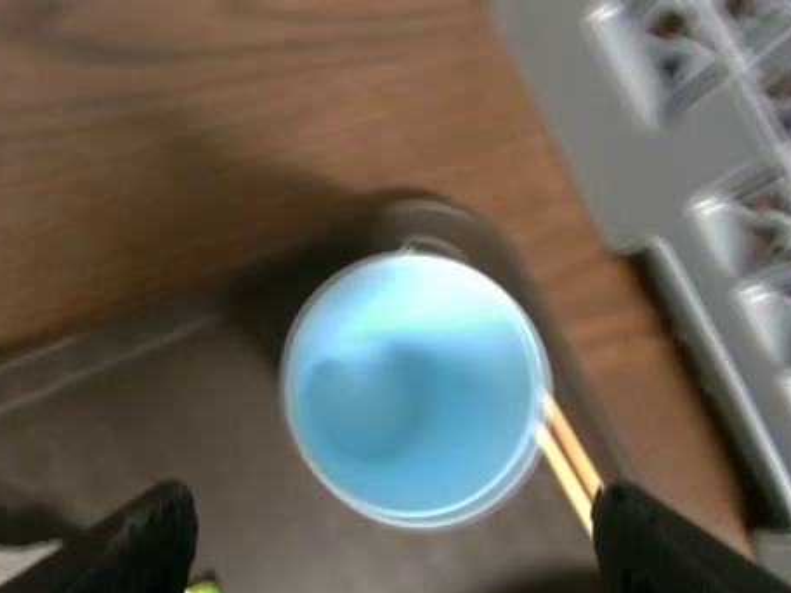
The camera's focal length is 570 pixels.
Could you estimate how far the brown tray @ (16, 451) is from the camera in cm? It's roughly 20.7cm from the lens.
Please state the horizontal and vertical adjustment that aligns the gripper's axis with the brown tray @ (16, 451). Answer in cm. Go 14.1cm left and 6.5cm down.
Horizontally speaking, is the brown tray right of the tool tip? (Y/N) N
